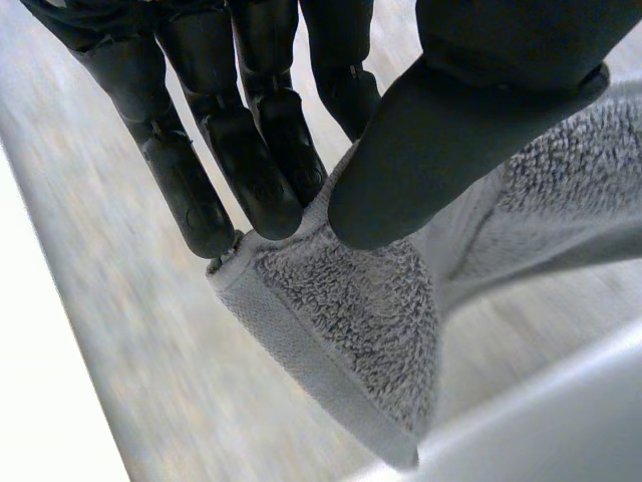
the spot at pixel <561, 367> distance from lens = 59.8 centimetres
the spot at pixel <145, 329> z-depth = 56.2 centimetres
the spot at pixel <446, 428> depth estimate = 57.5 centimetres
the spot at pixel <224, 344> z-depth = 56.7 centimetres
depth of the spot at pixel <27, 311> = 53.2 centimetres
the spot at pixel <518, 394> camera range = 57.7 centimetres
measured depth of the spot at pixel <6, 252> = 53.7 centimetres
